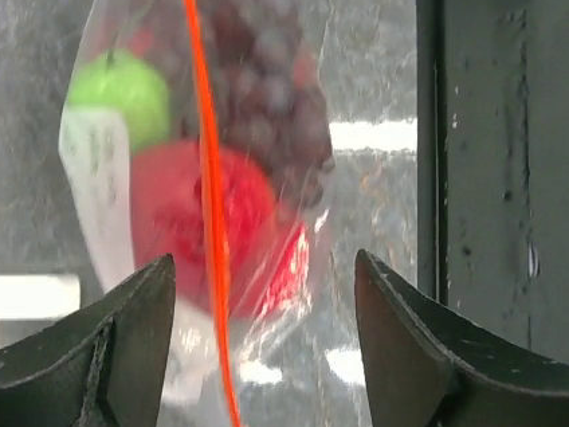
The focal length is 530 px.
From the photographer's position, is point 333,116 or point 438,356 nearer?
point 438,356

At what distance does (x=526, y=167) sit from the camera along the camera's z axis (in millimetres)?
392

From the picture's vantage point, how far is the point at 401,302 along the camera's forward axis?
106 millimetres

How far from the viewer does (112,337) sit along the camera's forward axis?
89 millimetres

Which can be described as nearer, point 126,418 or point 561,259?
point 126,418

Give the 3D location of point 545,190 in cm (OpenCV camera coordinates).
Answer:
(19.2, -1.8, 39.1)

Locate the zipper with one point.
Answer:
[207,145]

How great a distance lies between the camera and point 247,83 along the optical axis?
224 mm

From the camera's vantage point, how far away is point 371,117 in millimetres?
390

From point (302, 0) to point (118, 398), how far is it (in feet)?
1.174

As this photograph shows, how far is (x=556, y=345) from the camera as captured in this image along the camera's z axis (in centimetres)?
38.6

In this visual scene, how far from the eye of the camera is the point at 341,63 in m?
0.391

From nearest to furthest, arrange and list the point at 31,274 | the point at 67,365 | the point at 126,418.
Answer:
the point at 67,365 < the point at 126,418 < the point at 31,274

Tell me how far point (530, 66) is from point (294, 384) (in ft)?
0.962

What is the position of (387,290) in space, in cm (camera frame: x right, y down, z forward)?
(2.2, 1.6, 11.3)

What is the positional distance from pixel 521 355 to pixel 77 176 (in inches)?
7.20

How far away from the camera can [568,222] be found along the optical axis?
1.283 ft

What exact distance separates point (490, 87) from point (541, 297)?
158mm

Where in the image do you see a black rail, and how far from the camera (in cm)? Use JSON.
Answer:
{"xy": [503, 145], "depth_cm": 39.2}
